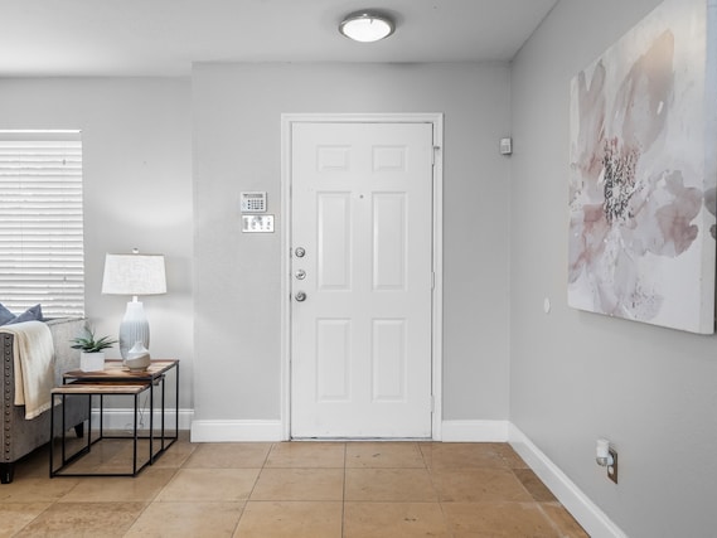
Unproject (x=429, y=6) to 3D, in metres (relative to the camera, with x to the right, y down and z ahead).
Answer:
(0.36, -1.33, 2.74)

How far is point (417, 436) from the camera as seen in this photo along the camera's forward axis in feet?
11.6

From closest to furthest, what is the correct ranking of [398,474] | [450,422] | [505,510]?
[505,510], [398,474], [450,422]

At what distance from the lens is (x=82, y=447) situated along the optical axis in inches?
136

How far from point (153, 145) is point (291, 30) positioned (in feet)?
4.63

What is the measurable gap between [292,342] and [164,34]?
1977mm

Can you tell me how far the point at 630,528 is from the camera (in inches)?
77.4

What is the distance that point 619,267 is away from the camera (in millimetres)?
1954

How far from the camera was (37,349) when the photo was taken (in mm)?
3035

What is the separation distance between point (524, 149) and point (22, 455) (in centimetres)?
327

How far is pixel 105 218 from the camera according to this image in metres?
3.85

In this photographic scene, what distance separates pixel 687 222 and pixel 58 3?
2965 mm

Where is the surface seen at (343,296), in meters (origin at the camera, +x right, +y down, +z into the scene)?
(-0.10, 0.18, 3.53)

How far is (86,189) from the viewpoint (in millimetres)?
3861

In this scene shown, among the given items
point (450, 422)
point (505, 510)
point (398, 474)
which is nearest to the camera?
point (505, 510)

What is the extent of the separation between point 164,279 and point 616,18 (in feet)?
9.44

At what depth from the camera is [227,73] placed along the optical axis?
3.55 meters

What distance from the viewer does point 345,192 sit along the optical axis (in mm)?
3519

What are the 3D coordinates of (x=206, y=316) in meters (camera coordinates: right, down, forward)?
(-0.99, 0.31, 3.56)

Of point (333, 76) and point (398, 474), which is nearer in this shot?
point (398, 474)

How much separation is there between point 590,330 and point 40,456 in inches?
125

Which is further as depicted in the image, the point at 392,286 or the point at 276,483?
the point at 392,286

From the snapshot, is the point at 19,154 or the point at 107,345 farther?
the point at 19,154
